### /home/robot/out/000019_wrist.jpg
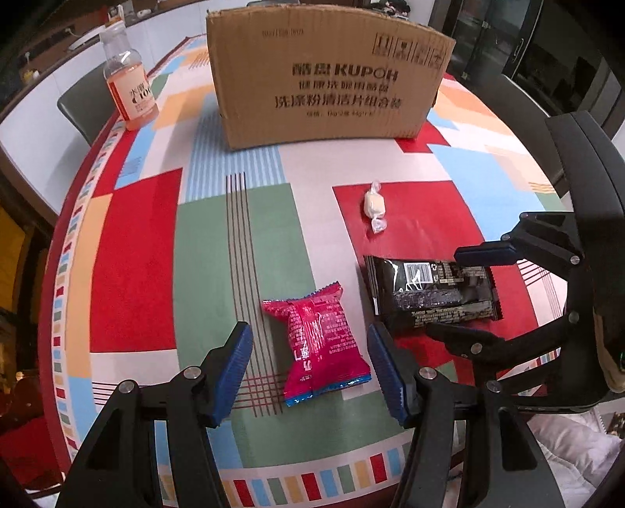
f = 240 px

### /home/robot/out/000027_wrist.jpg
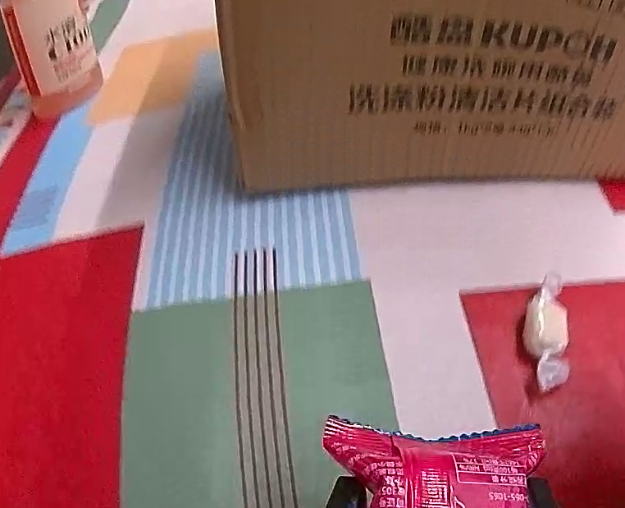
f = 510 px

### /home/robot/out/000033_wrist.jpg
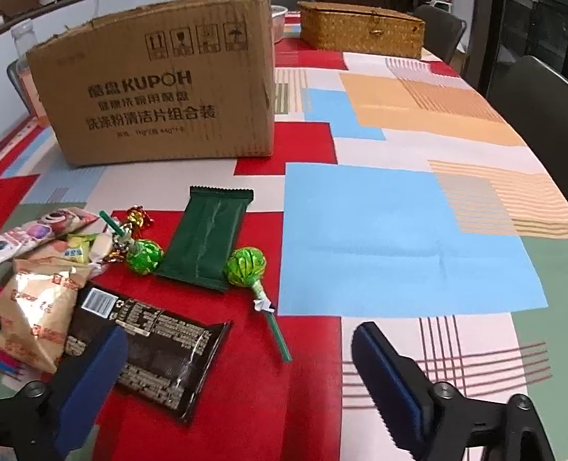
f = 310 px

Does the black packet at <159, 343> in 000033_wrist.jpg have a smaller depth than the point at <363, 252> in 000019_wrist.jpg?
Yes.

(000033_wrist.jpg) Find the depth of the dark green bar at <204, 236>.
215 millimeters.

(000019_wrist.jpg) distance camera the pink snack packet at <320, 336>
130 millimeters.

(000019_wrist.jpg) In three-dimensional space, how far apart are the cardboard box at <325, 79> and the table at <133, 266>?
235 millimeters.

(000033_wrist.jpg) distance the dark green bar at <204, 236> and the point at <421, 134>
276 millimeters.

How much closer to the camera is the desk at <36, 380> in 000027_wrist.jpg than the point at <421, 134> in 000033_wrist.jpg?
134 millimeters.

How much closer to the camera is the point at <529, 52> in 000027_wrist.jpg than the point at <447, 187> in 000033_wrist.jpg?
79 millimeters.

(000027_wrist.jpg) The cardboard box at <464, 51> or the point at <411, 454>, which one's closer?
The point at <411, 454>.

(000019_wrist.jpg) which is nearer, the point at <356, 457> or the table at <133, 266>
The point at <356, 457>.

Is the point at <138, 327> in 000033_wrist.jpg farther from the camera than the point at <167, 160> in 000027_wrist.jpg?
No.

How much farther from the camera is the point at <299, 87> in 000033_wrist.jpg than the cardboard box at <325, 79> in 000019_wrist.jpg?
251 millimeters.

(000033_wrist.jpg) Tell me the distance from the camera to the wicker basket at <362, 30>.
521 millimeters.

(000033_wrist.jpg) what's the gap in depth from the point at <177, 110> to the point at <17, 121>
552 millimeters.

